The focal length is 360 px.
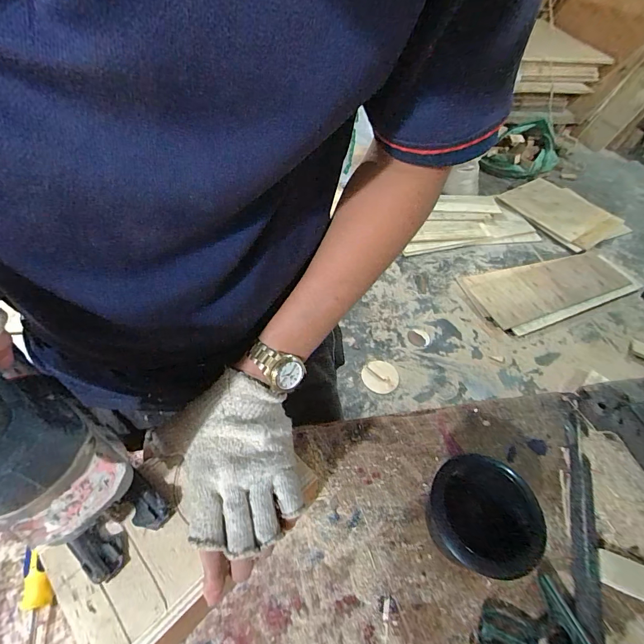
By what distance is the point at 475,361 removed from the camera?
4.328 ft

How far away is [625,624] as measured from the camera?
32.2cm

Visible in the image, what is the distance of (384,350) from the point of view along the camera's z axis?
1.374 meters

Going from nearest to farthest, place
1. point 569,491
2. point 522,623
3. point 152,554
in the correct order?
point 152,554
point 522,623
point 569,491

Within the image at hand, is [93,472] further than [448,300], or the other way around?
[448,300]

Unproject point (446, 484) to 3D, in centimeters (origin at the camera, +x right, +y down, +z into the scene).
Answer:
(11.8, 15.5, 34.3)

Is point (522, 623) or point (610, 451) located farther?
point (610, 451)

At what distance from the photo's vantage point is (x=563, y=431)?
0.439 m

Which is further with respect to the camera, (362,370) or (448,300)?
(448,300)

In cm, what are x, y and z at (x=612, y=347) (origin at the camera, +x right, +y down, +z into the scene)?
(103.4, 9.2, 128.2)

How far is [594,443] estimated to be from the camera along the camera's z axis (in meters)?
0.430

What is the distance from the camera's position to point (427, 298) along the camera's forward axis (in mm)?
1546

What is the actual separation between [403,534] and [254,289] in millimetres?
291

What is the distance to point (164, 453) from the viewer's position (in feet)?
1.049

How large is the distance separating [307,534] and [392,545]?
0.087 metres

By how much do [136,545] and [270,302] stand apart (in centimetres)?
22.2

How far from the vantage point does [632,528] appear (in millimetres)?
369

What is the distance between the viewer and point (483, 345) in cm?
136.5

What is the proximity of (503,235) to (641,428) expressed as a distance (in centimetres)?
159.4

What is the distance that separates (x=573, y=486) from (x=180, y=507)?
407mm

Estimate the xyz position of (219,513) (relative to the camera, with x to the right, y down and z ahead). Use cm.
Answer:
(-8.0, 14.9, 28.0)

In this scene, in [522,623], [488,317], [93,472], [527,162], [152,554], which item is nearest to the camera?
[93,472]

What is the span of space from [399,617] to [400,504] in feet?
0.313
